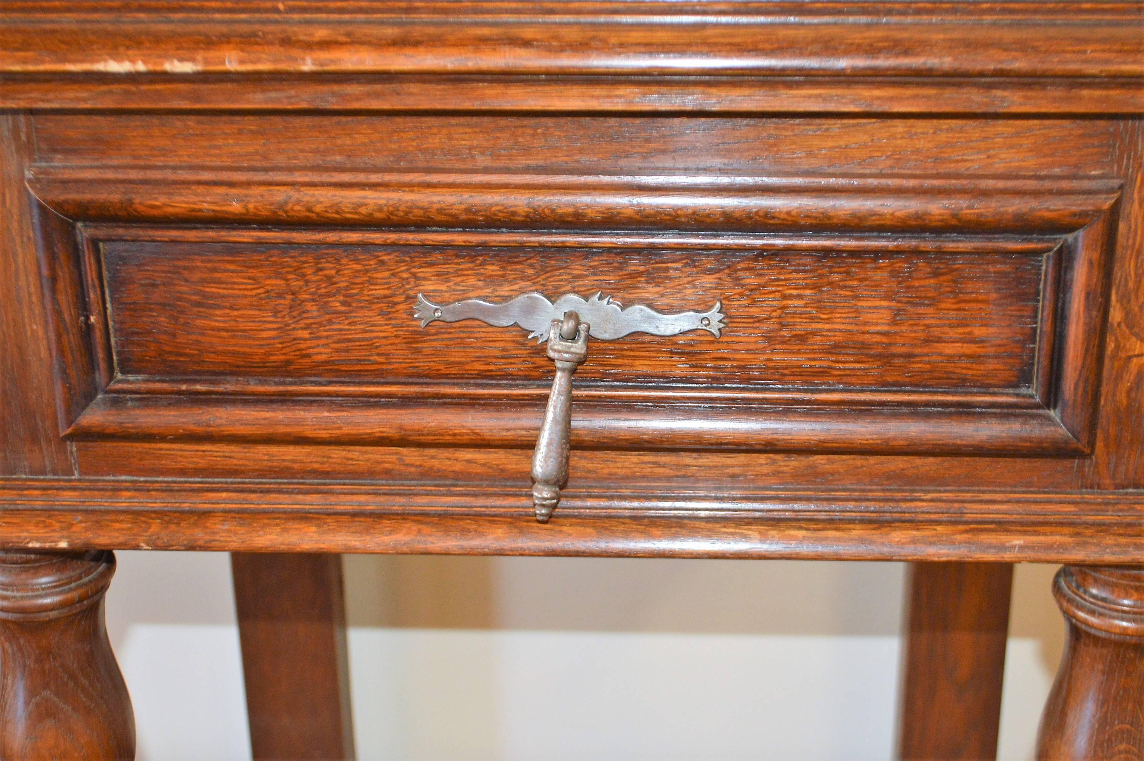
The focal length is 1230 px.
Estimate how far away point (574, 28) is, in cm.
42.0
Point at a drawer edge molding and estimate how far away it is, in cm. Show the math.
Position in the image: (580, 205)
Edge pixels: (27, 181), (1109, 205)
Size in pixels = √((1109 − 27)² + (205 − 181)²) = 1082 px
Real size ≈ 38.2 cm
Distance = focal length × real size / size in pixels = 1230 × 38.2 / 1082 = 43.4 cm
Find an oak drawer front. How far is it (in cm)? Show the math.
Position in the image: (749, 244)
Edge pixels: (61, 300), (1102, 316)
Size in pixels = √((1102 − 61)² + (316 − 300)²) = 1041 px
Real size ≈ 38.0 cm
Distance = focal length × real size / size in pixels = 1230 × 38.0 / 1041 = 44.9 cm
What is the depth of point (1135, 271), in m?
0.432
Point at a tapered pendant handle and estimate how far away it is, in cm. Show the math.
Position in the image: (557, 414)
Edge pixels: (541, 522), (573, 311)
Size in pixels = √((573 − 541)² + (522 − 311)²) = 213 px
Real size ≈ 7.6 cm
Distance = focal length × real size / size in pixels = 1230 × 7.6 / 213 = 43.9 cm
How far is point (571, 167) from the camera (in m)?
0.436
